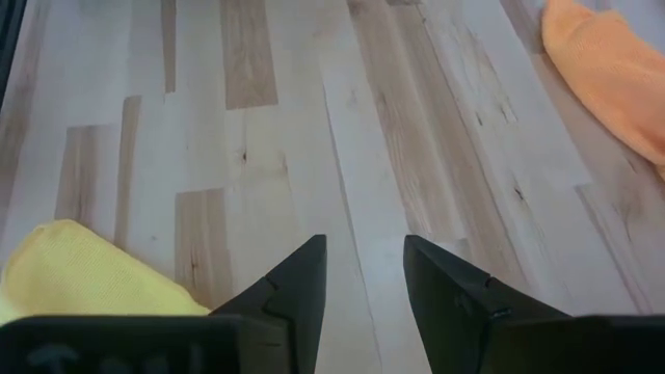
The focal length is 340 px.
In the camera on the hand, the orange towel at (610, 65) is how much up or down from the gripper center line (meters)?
up 0.054 m
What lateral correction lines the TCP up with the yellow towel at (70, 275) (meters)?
left 0.193 m
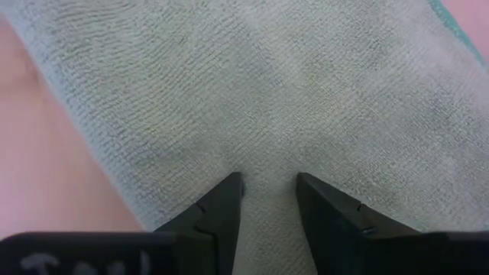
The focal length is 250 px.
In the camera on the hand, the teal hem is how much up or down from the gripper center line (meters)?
up 0.068 m
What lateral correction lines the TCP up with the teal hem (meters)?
right 0.093 m
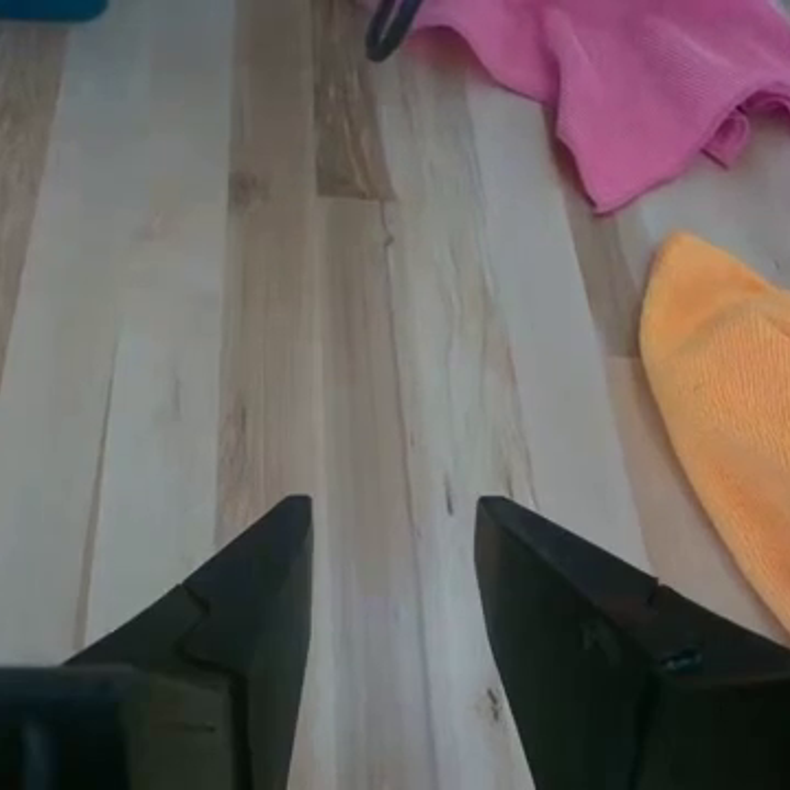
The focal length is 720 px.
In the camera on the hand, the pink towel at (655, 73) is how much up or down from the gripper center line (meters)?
up 0.089 m
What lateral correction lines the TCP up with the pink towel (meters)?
right 0.178 m
